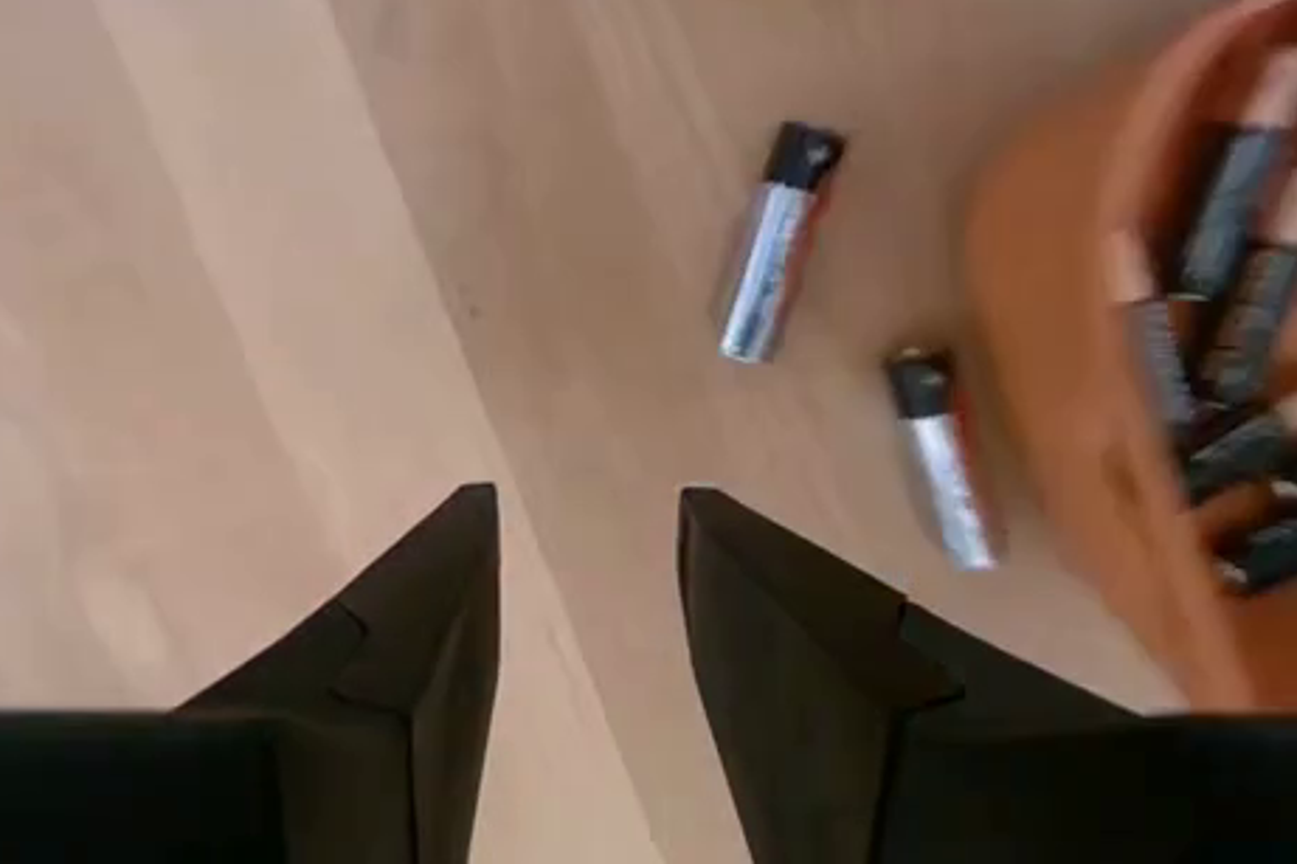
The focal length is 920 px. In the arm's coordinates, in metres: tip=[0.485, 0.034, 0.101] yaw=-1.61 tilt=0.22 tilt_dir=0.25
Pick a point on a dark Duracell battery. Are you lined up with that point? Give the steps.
Dark Duracell battery: pixel (1250, 156)
Spot straight below the gripper: (596, 389)
Gap right in the image ≈ 0.131 m
Gap up in the image ≈ 0.051 m
Image right, in the arm's axes = (cos(yaw), sin(yaw)) = (cos(-1.61), sin(-1.61)) = (-0.039, -0.999)
Image up, in the arm's axes = (-sin(yaw), cos(yaw)) = (0.999, -0.039)
Move = gap right * image right + gap up * image up = 0.131 * (-0.039, -0.999) + 0.051 * (0.999, -0.039) = (0.046, -0.133) m
New position = tip + move = (0.485, 0.034) + (0.046, -0.133) = (0.531, -0.099) m
Length of the move = sqrt(0.046^2 + (-0.133)^2) = 0.141 m
Lined up (within 0.02 m)? 0.141 >= 0.02, so no
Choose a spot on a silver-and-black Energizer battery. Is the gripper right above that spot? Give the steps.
Silver-and-black Energizer battery: pixel (806, 150)
Spot straight below the gripper: (596, 389)
Gap right in the image ≈ 0.043 m
Gap up in the image ≈ 0.053 m
Image right, in the arm's axes = (cos(yaw), sin(yaw)) = (cos(-1.61), sin(-1.61)) = (-0.039, -0.999)
Image up, in the arm's axes = (-sin(yaw), cos(yaw)) = (0.999, -0.039)
Move = gap right * image right + gap up * image up = 0.043 * (-0.039, -0.999) + 0.053 * (0.999, -0.039) = (0.051, -0.045) m
New position = tip + move = (0.485, 0.034) + (0.051, -0.045) = (0.536, -0.011) m
Length of the move = sqrt(0.051^2 + (-0.045)^2) = 0.068 m
Lined up (within 0.02 m)? 0.068 >= 0.02, so no
